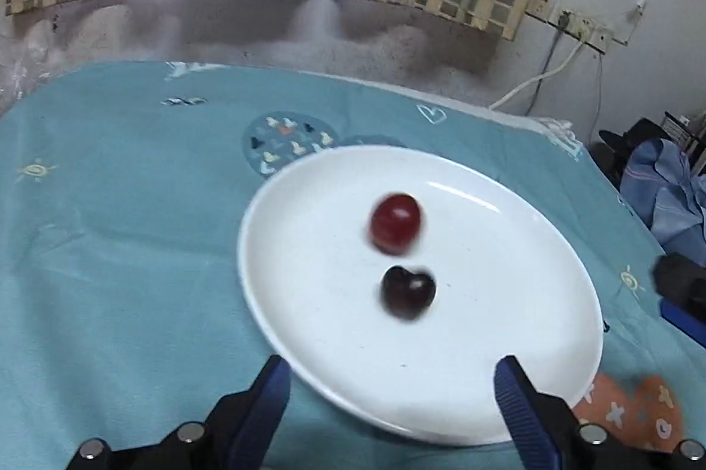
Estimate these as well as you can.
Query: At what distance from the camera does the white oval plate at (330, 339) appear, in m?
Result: 0.200 meters
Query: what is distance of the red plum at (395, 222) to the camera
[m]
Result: 0.247 meters
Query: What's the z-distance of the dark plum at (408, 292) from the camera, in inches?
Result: 8.5 inches
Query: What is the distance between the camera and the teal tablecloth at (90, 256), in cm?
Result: 18.5 centimeters
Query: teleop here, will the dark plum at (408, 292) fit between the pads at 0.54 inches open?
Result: no
